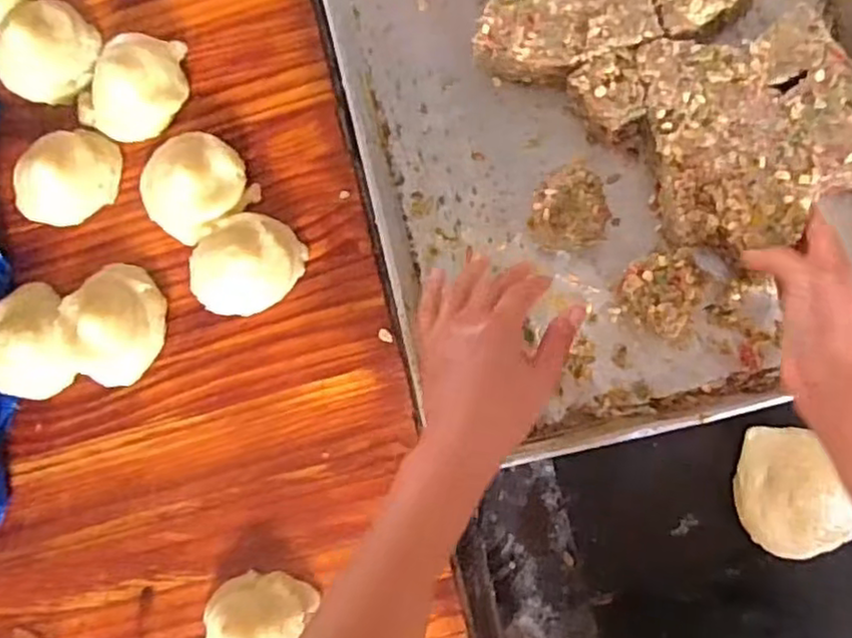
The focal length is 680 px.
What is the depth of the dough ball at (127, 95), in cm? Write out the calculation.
Opposite edges: (78, 98), (189, 98)
Physical size ~ 8.7 cm
Size in pixels = 189 - 78 = 111 px
Distance from the camera = focal length * physical size / size in pixels = 680 * 8.7 / 111 = 53.3 cm
